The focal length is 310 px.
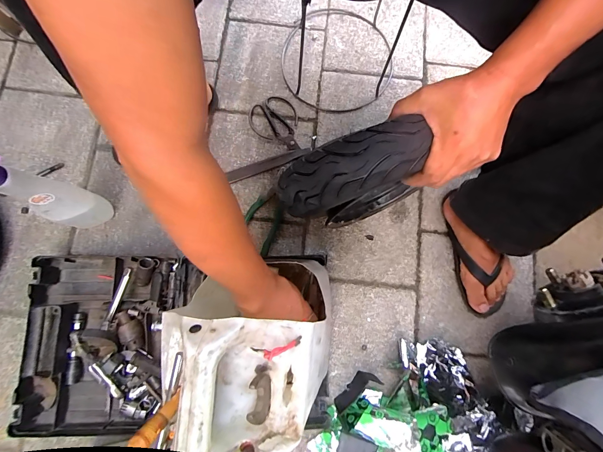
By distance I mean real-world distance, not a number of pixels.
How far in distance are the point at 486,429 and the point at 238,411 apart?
490 mm

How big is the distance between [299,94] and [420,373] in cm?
65.9

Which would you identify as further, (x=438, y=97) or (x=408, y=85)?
(x=408, y=85)

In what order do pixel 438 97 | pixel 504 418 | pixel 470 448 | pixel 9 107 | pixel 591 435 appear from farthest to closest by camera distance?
pixel 9 107
pixel 504 418
pixel 470 448
pixel 438 97
pixel 591 435

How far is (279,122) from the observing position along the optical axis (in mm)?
724

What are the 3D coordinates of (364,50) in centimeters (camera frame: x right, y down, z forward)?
(15.7, -43.8, 77.1)

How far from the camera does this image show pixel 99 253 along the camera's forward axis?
0.649 m

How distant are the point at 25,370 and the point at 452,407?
0.789m

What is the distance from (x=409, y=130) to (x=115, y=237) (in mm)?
624

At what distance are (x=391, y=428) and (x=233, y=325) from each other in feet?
1.261

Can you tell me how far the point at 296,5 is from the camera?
2.577 feet

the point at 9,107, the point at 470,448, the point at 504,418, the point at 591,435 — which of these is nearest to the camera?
the point at 591,435

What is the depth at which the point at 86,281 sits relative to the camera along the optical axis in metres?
0.638

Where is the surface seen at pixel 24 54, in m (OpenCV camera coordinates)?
(-0.675, -0.419, 0.744)

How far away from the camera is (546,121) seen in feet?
1.338

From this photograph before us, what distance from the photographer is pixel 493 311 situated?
0.634m

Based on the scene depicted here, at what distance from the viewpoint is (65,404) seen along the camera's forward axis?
584 mm

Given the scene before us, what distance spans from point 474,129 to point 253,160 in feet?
1.578

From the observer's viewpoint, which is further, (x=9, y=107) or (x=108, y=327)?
(x=9, y=107)

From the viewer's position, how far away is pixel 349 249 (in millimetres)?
676

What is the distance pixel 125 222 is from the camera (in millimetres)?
670

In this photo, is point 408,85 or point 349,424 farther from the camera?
point 408,85

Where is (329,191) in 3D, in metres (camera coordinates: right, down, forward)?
(0.037, -0.045, 0.408)
